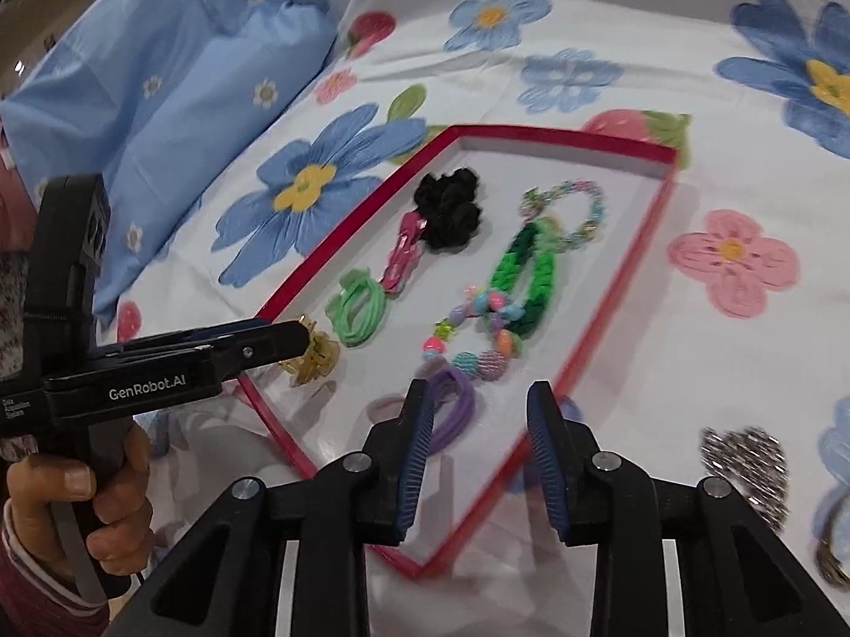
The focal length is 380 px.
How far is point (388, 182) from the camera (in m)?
0.31
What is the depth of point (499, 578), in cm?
12.5
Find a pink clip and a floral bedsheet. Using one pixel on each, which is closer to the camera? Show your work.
Pink clip: pixel (404, 258), depth ≈ 25.6 cm
Floral bedsheet: pixel (551, 36), depth ≈ 36.1 cm
Comparison: 25.6 < 36.1
Answer: pink clip
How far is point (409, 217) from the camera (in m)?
0.26
